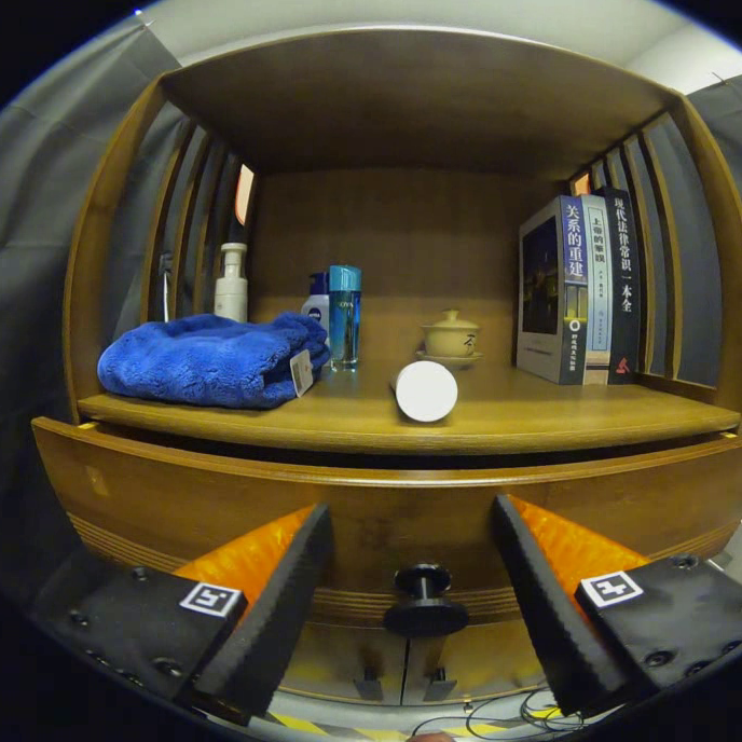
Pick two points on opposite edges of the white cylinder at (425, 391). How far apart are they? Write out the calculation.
True span: about 4.0 cm
Edge pixels: (398, 403), (454, 379)
Apparent span = sqrt((454 - 398)^2 + (403 - 379)^2) = 61 px
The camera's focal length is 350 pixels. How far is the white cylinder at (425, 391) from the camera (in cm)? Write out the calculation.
Distance = focal length * true span / apparent span = 350 * 4.0 / 61 = 23.0 cm
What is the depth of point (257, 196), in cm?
52.7
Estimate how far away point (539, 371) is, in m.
0.435
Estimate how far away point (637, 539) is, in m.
0.160
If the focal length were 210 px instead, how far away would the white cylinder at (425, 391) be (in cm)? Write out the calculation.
Distance = focal length * true span / apparent span = 210 * 4.0 / 61 = 13.8 cm
